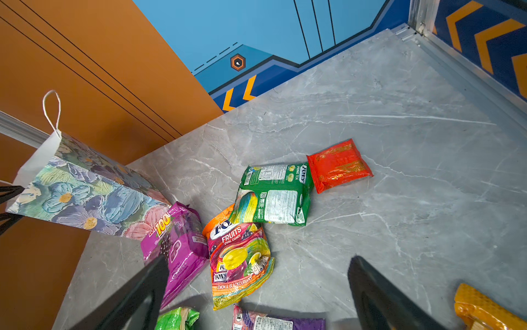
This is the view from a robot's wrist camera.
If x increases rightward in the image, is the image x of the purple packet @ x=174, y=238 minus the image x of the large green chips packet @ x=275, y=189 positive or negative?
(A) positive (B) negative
(B)
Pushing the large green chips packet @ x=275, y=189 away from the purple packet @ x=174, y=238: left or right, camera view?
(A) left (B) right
(B)
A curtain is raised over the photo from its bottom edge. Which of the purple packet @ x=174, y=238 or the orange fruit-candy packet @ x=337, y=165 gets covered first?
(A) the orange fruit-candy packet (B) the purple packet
(B)
